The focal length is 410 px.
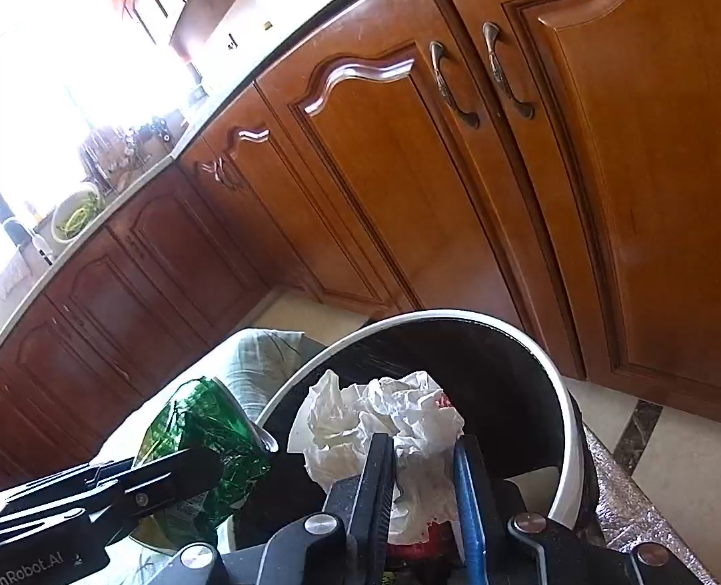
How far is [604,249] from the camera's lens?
435mm

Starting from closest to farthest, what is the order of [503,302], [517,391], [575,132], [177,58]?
[517,391] → [575,132] → [503,302] → [177,58]

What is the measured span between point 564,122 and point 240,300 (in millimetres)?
1504

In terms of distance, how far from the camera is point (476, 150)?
46.8cm

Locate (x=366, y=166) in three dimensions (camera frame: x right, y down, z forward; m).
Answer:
(0.006, -0.211, 0.662)

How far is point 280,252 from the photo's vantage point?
1.309 metres

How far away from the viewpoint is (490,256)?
602mm

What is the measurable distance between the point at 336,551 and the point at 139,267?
1604 mm

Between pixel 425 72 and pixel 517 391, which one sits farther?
pixel 425 72

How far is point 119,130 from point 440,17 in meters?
1.795

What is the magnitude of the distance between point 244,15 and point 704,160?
1800mm

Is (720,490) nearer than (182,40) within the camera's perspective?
Yes

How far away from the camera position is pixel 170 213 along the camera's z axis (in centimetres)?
145.8

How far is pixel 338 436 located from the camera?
137 millimetres

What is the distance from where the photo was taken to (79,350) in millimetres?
1308

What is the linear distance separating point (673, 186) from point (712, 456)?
0.440 m

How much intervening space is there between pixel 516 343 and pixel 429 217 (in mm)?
466

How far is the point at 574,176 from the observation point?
15.64 inches

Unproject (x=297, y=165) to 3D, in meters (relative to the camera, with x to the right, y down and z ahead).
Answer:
(-0.134, -0.263, 0.815)

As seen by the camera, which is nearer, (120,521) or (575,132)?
(120,521)

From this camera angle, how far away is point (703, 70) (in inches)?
8.27

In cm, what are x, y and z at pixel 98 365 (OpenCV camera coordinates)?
(-104.0, 24.8, 135.7)

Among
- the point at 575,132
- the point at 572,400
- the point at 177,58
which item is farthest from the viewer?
the point at 177,58
